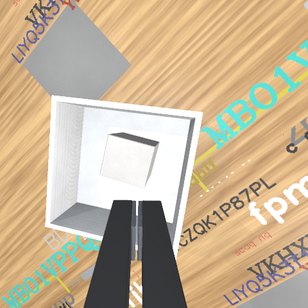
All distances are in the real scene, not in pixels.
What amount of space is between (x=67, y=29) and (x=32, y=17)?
0.038 m

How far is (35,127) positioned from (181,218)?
0.165 meters

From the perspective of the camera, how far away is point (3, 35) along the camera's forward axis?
176 millimetres

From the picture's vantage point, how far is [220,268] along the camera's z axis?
0.613ft

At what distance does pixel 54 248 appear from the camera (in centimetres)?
20.5

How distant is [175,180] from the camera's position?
17.6 cm

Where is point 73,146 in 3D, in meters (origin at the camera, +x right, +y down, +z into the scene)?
(-0.072, -0.007, 0.166)

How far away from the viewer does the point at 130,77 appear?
17.0cm

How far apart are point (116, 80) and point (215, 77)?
0.084 m

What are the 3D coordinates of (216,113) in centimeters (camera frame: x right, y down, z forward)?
(5.1, -3.4, 16.7)

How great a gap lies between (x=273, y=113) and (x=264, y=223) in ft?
0.303

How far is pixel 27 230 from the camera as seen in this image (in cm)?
20.5

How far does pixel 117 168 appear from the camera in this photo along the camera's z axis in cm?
13.7

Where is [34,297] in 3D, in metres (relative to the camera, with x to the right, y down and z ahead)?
(-0.142, 0.171, 0.218)

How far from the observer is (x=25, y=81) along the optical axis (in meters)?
0.181

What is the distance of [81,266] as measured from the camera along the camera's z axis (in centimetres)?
20.4
